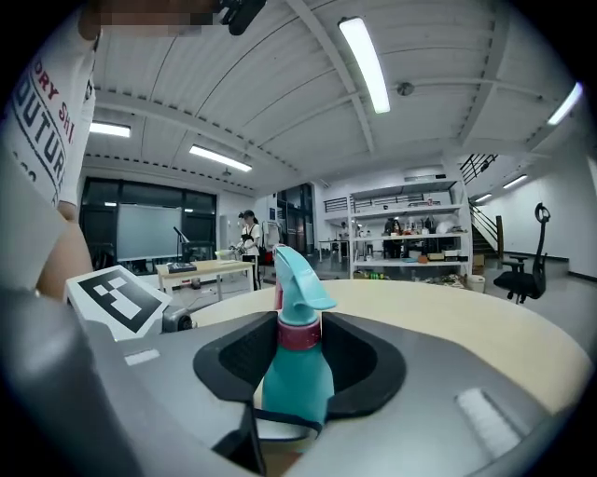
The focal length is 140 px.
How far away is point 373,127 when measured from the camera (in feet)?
5.995

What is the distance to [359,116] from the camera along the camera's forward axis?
1488 millimetres

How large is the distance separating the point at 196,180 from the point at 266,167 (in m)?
1.920

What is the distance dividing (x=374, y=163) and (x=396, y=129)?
3.143ft

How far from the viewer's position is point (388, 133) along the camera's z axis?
1916 mm

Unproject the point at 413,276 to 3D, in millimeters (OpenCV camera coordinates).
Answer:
(2038, 587, 2049)

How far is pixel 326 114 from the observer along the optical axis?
1667 millimetres

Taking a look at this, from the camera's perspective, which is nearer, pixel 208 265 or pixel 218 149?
pixel 208 265

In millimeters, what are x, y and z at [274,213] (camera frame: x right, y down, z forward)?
(-923, -1144, 5400)

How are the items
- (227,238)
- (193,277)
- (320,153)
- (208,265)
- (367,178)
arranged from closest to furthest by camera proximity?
1. (193,277)
2. (208,265)
3. (320,153)
4. (227,238)
5. (367,178)

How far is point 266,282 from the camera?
3.558 m

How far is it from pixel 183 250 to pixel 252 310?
3.864m

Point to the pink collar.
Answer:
(299,334)

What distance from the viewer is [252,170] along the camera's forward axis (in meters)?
3.236

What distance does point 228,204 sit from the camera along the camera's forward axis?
154.02 inches

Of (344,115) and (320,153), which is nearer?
(344,115)

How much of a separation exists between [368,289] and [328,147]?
2.923 meters

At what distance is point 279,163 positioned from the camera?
2.933 meters
